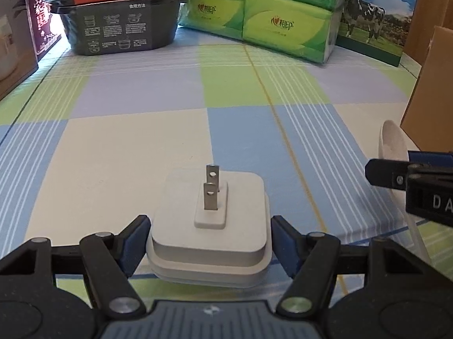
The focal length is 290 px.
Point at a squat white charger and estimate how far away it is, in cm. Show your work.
Pixel: (211, 234)
Opposite edges: (153, 219), (270, 230)
Apparent size = √((270 - 153)² + (230 - 219)²) = 118 px
Actual size ≈ 5.4 cm
Depth = focal length · actual size / apparent size = 290 · 5.4 / 118 = 13.3 cm
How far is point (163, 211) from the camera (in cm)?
13.7
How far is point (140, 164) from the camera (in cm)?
23.8
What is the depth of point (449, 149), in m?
0.220
